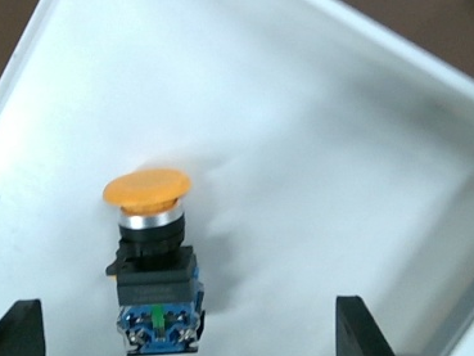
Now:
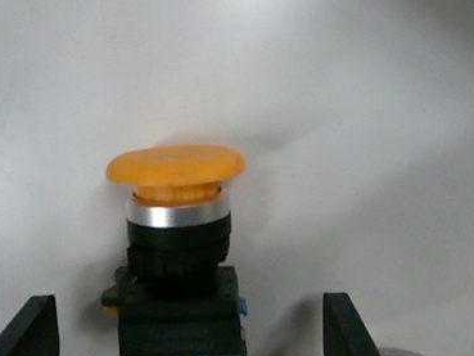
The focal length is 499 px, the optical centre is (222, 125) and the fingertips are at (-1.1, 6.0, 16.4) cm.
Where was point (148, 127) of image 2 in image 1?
[131, 156]
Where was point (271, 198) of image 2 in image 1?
[216, 199]
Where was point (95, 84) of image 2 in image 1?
[94, 131]
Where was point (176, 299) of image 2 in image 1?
[150, 270]
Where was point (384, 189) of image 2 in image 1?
[292, 189]
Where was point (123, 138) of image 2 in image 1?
[116, 164]
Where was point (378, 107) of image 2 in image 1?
[285, 135]
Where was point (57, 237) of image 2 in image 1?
[77, 230]
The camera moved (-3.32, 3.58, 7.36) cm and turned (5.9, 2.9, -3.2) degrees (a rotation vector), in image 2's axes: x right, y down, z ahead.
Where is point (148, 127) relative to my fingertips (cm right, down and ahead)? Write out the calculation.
In image 1: (131, 156)
Lens distortion: small
With the camera's turn undone = (131, 156) rotated by (-5.9, -2.9, 3.2) degrees = (100, 203)
Disparity in y = 203 − 127 = 76 px
Pixels from centre = 203 − 125 = 78 px
Depth = (focal length × move down − pixels from centre × move ahead) / disparity = (499 × 3.58 − 78 × 7.36) / 76 = (1786.42 − 574.08) / 76 = 1212.34 / 76 = 16.0 cm
Right of the camera = (x − centre x) × depth / focal length = (148 − 222) × 16.0 / 499 = -2.4 cm
Down from the camera = (y − centre y) × depth / focal length = (127 − 125) × 16.0 / 499 = 0.1 cm
Offset = (right, down, depth) − fingertips = (-2.4, 0.1, 16.0) − (-1.1, 6.0, 16.4) = (-1.3, -5.9, -0.4) cm
Would the fingertips close on that exact spot? no
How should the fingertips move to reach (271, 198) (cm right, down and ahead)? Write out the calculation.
In image 1: (216, 199)
Lens distortion: small
With the camera's turn undone = (216, 199) rotated by (-5.9, -2.9, 3.2) degrees = (185, 252)
Disparity in x = 185 − 271 = -86 px
Pixels from centre = 185 − 222 = -37 px
Depth = (focal length × move right − pixels from centre × move ahead) / disparity = (499 × (-3.32) − (-37) × 7.36) / (-86) = (-1656.68 − (-272.32)) / (-86) = -1384.36 / (-86) = 16.1 cm
Right of the camera = (x − centre x) × depth / focal length = (271 − 222) × 16.1 / 499 = 1.6 cm
Down from the camera = (y − centre y) × depth / focal length = (198 − 125) × 16.1 / 499 = 2.4 cm
Offset = (right, down, depth) − fingertips = (1.6, 2.4, 16.1) − (-1.1, 6.0, 16.4) = (2.7, -3.6, -0.3) cm
Would the fingertips close on that exact spot? no
